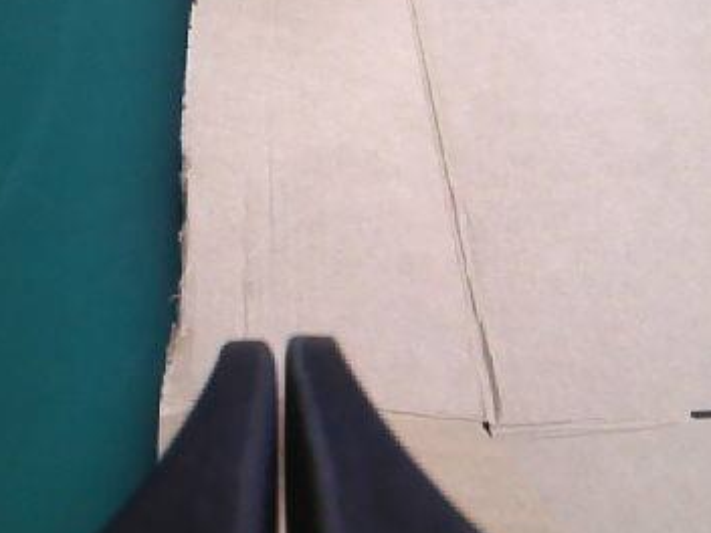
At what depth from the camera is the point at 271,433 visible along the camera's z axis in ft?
0.317

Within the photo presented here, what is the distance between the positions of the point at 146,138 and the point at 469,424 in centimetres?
16.8

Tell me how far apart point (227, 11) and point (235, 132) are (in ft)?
0.256

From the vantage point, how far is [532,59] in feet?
1.356

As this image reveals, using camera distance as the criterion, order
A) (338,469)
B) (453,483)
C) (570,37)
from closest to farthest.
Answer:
(338,469) < (453,483) < (570,37)

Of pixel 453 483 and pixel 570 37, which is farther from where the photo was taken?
pixel 570 37

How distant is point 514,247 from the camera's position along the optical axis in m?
0.352

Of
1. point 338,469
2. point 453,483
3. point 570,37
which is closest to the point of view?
point 338,469

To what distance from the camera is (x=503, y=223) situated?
1.178 feet

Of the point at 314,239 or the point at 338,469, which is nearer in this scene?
the point at 338,469

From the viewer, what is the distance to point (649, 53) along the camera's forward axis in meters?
0.415

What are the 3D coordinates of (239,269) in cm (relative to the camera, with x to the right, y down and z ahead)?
(-4.0, 0.1, 34.5)

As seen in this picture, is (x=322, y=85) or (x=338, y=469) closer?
(x=338, y=469)

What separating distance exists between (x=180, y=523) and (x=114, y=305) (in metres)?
0.264

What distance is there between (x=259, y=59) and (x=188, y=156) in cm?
6.3

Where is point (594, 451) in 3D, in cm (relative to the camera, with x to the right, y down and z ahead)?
(6.8, 5.2, 30.6)

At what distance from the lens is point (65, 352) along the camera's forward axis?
323 mm

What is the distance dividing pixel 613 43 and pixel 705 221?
0.098 meters

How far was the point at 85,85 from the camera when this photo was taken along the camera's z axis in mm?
402

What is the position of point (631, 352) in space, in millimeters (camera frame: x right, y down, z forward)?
(85, 26, 327)

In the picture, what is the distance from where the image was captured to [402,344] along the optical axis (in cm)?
32.7

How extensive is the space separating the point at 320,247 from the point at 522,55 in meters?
0.132

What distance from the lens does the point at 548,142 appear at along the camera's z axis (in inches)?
15.12
